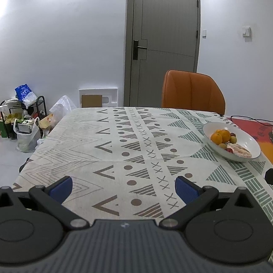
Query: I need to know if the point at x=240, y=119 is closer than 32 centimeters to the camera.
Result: No
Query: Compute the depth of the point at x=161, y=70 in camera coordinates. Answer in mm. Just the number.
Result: 1721
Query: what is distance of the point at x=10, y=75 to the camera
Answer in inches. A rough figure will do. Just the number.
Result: 56
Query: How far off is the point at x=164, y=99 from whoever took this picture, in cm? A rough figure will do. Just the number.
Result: 83
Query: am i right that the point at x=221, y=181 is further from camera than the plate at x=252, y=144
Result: No
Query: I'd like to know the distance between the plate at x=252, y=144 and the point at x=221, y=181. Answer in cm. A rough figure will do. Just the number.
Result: 23
